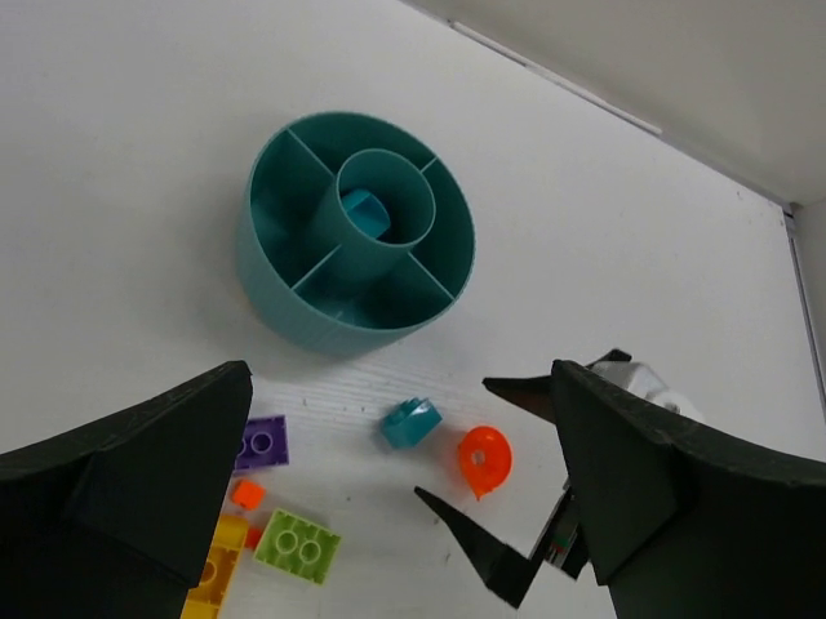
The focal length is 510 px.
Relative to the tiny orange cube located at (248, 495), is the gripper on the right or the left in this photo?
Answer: right
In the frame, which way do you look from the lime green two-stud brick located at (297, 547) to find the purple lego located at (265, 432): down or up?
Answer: up
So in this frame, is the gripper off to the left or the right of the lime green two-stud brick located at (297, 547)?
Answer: right
